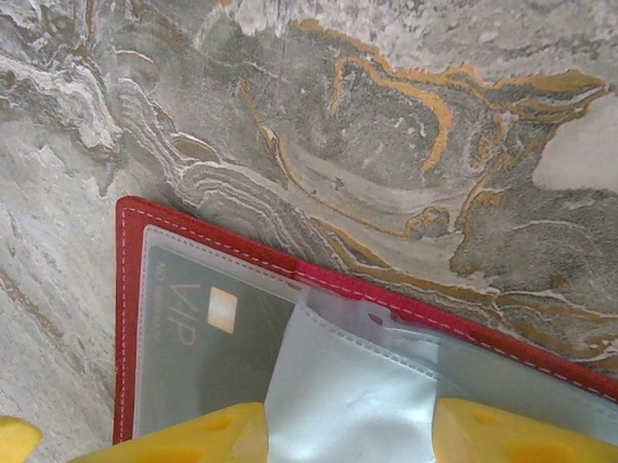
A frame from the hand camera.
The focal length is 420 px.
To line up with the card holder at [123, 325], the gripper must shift left.
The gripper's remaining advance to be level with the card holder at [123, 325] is 43 mm.
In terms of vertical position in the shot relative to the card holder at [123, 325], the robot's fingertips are further down.
